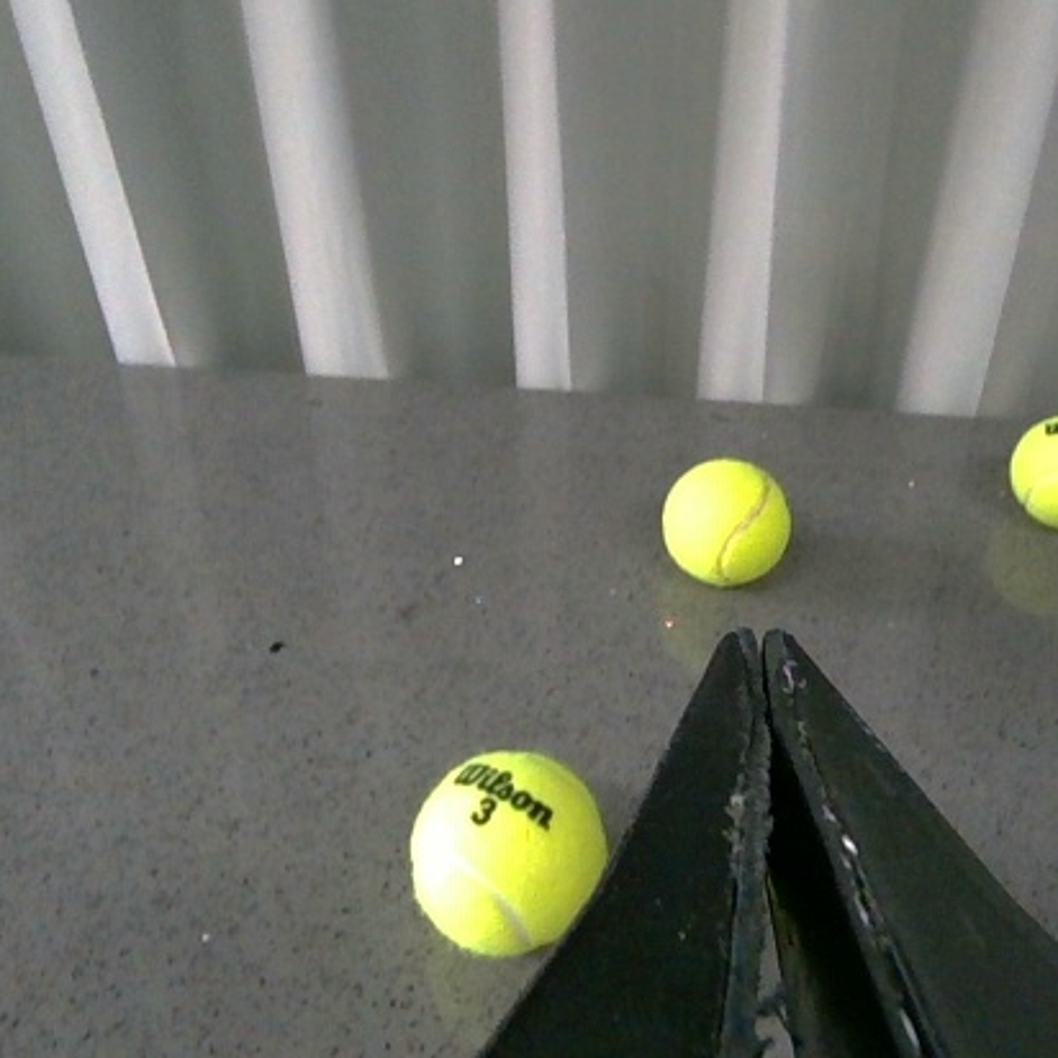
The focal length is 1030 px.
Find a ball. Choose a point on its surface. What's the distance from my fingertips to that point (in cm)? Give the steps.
Where the fingertips would meet: pixel (738, 673), depth ≈ 10.2 cm
Ball: pixel (509, 853), depth ≈ 33.2 cm
Ahead = object depth − fingertip depth = 33.2 − 10.2 = 23.0 cm
Right of the fingertips ≈ -5.4 cm
Down from the fingertips ≈ 10.7 cm
Total distance = √(ahead² + right² + down²) = √(23.0² + (-5.4)² + 10.7²) = 25.9 cm
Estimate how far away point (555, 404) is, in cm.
71.6
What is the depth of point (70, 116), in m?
0.630
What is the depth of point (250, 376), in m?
0.731
